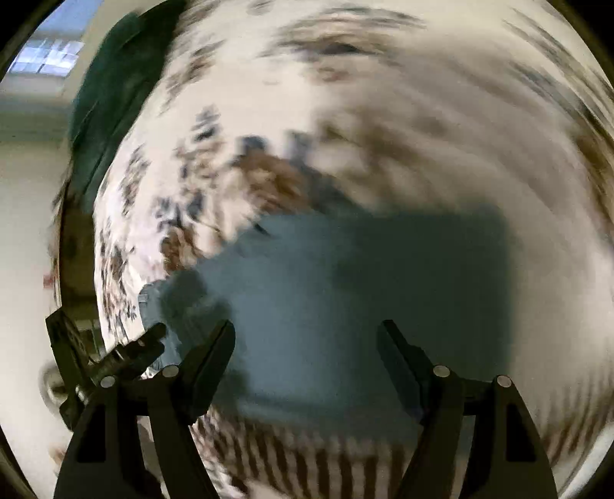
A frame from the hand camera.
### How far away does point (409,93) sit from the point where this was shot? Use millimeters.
It's about 170 millimeters away.

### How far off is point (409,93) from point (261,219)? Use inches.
Estimated: 8.1 inches.

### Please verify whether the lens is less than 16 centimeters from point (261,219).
No.

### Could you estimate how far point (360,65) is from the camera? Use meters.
Looks like 0.188 meters.

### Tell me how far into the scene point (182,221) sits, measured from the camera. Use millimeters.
About 328 millimeters from the camera.

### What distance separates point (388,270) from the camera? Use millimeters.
I'd estimate 192 millimeters.

